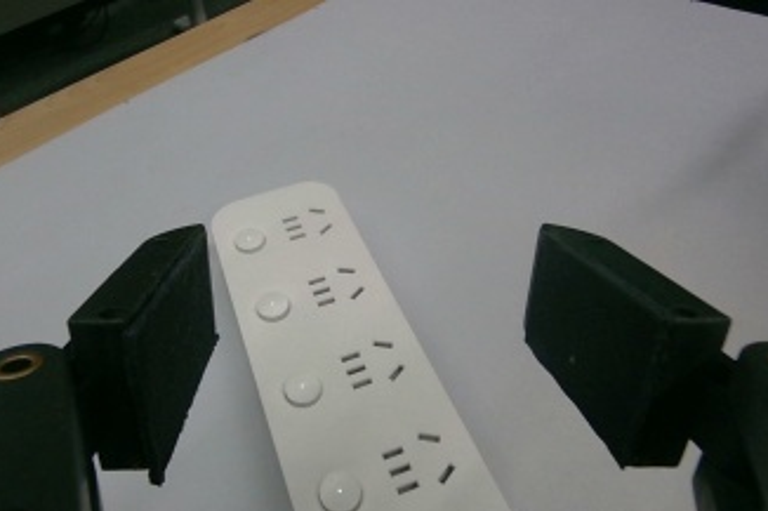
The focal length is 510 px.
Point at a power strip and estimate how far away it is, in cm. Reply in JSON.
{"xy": [399, 500], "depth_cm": 17.4}
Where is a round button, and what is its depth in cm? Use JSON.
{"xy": [340, 493], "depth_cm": 17.5}
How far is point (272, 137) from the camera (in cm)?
35.6
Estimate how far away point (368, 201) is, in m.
0.309
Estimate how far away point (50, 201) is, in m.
0.330
